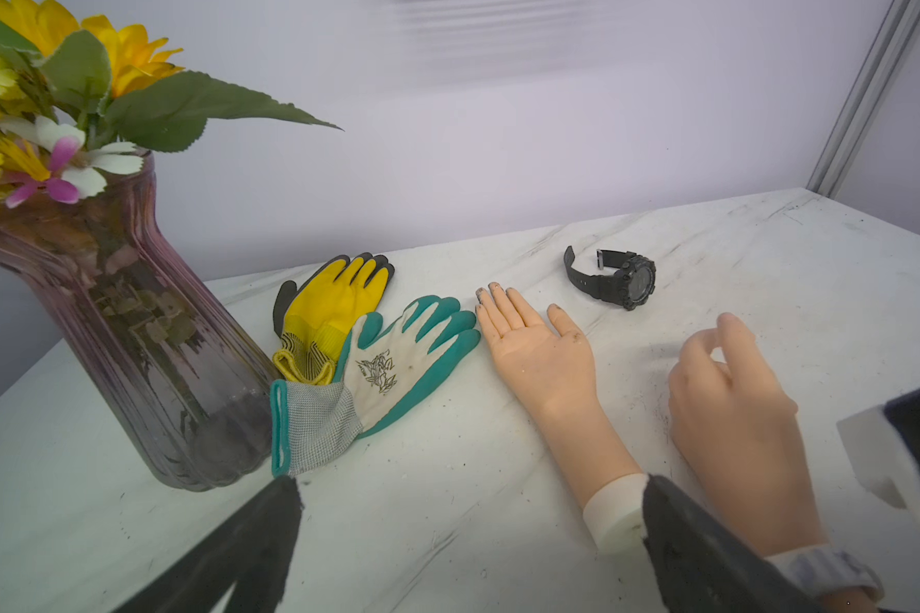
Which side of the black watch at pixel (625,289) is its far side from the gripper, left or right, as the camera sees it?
right
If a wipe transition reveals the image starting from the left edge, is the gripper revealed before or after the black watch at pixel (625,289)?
before
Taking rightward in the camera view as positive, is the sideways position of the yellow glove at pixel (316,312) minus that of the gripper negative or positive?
negative
